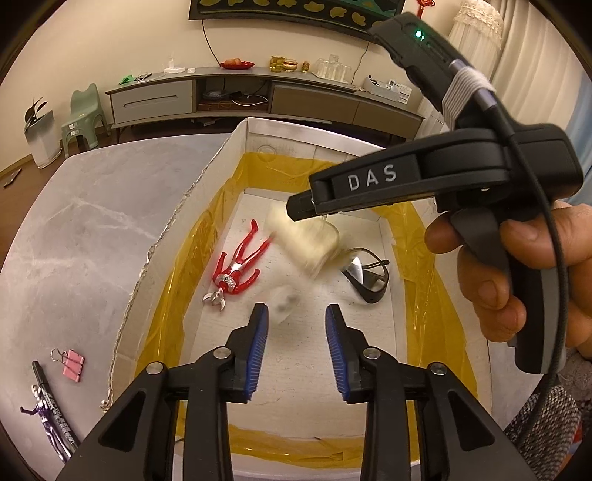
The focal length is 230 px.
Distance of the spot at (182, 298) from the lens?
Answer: 0.157m
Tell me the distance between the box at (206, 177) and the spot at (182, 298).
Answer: 0.097m
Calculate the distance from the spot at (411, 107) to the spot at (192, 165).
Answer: 1.885m
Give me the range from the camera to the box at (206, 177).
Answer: 0.165m
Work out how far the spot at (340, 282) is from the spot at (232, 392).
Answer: 0.213m
